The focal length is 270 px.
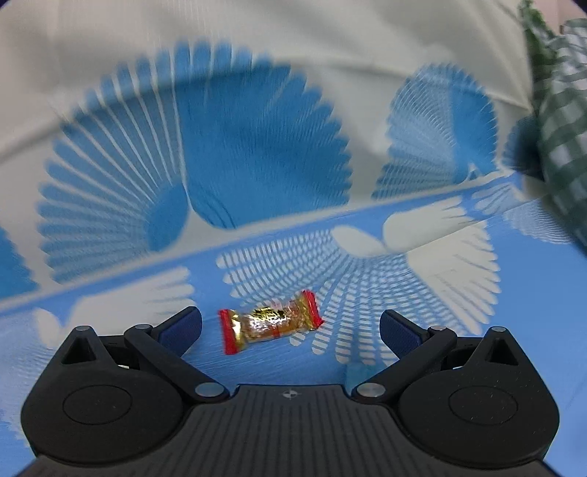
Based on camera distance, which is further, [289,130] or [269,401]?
[289,130]

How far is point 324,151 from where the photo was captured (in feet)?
0.673

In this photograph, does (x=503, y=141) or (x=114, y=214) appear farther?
(x=503, y=141)

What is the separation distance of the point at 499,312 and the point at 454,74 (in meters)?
0.257

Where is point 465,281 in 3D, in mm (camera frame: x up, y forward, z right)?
(-30, 198, 147)

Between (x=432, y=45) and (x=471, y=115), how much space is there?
0.105 m

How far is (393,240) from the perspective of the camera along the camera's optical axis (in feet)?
0.763

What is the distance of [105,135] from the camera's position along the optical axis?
14.8cm

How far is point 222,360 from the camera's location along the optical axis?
0.162 meters

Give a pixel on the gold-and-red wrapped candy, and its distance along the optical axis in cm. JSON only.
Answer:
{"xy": [271, 323], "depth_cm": 17.2}

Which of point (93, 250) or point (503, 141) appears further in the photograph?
point (503, 141)

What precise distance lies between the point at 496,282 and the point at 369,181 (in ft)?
0.492

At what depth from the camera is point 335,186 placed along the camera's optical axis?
0.224 meters

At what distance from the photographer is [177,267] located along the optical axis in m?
0.206

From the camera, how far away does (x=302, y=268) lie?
213 mm

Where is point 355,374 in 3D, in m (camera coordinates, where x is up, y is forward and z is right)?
(-0.079, 0.152, 0.039)

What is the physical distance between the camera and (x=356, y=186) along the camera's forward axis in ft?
0.753

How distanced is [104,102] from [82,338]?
0.513ft
